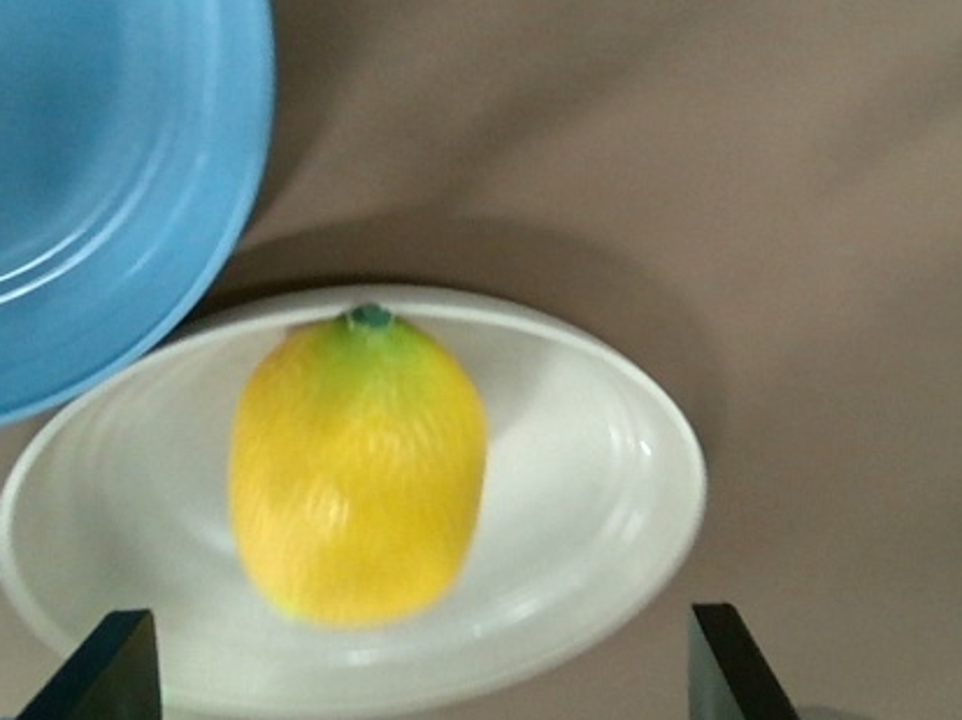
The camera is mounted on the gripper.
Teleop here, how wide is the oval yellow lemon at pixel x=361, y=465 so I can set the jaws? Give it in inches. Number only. 2.5
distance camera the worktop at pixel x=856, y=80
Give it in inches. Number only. 8.5
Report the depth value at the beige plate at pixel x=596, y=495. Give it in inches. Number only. 11.4
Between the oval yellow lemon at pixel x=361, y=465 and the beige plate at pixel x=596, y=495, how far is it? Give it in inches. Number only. 4.3
